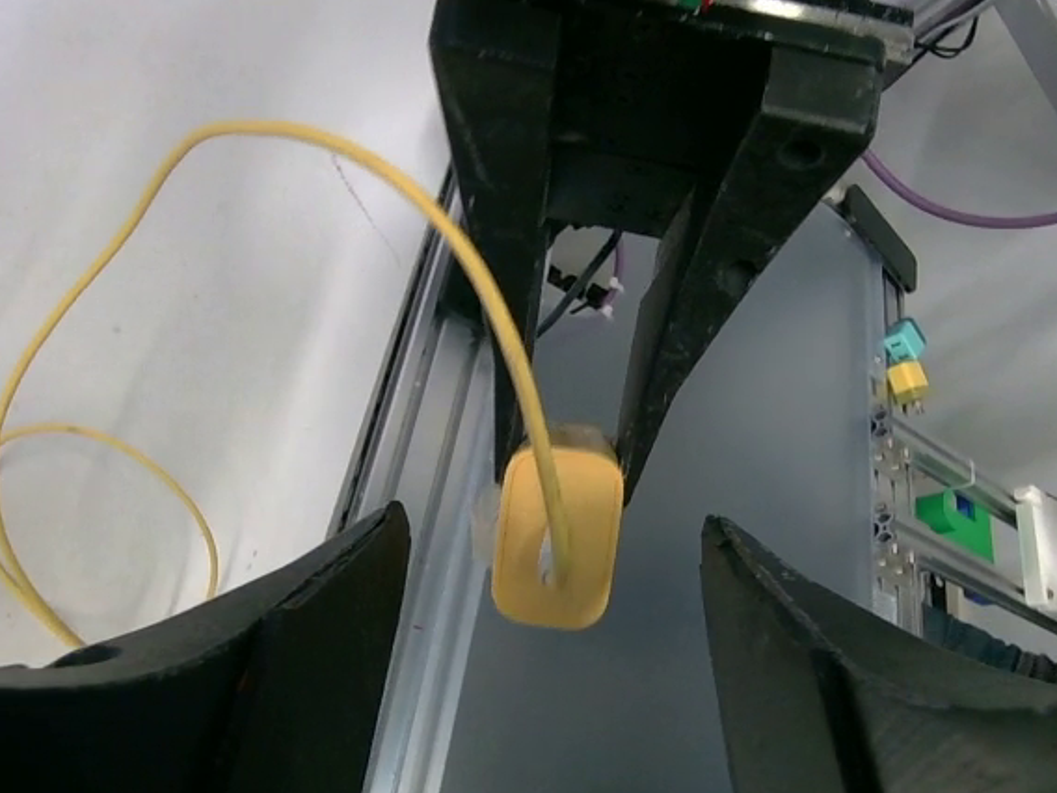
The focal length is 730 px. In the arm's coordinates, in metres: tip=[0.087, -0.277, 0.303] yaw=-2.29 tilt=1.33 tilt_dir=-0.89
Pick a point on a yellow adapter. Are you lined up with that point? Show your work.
Yellow adapter: pixel (531, 596)
Going straight down, the gripper lands at: (507, 547)
Offset right in the picture ≈ 0.009 m
Offset up in the picture ≈ -0.008 m
Picture right, in the arm's axes = (cos(yaw), sin(yaw)) = (cos(-2.29), sin(-2.29)) = (-0.659, -0.752)
Picture up, in the arm's axes = (-sin(yaw), cos(yaw)) = (0.752, -0.659)
Move = offset right · picture right + offset up · picture up = 0.009 · (-0.659, -0.752) + (-0.008) · (0.752, -0.659) = (-0.012, -0.001) m
New position = tip + move = (0.087, -0.277) + (-0.012, -0.001) = (0.075, -0.278) m
Distance to move = √((-0.012)² + (-0.001)²) = 0.012 m
Lined up (within 0.02 m)? 0.012 < 0.02, so yes
